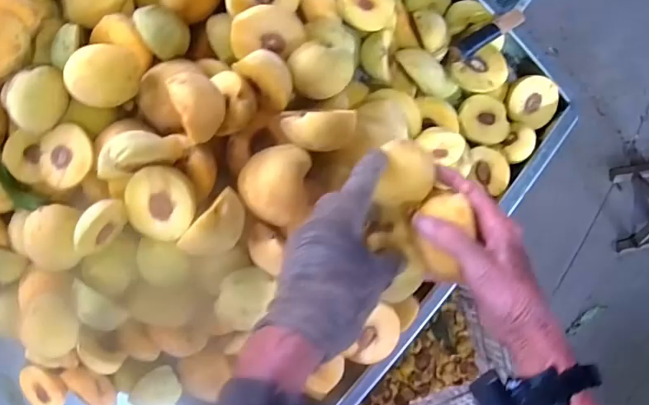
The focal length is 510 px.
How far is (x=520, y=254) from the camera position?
39.4 centimetres

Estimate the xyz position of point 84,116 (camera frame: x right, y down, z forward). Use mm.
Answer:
(-248, -100, 489)

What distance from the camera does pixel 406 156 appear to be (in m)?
0.420

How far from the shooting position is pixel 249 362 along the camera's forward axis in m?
0.315

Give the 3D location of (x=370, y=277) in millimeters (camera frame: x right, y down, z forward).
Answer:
(32, 53, 355)

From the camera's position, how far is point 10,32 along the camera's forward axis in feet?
1.404

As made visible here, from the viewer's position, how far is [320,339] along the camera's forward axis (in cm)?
30.8

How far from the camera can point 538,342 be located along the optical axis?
0.360 metres

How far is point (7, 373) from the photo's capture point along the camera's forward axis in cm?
52.1

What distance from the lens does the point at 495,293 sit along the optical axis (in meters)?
0.367

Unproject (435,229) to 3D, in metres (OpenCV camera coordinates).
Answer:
(0.087, 0.020, 0.393)

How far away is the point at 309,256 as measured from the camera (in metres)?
0.346
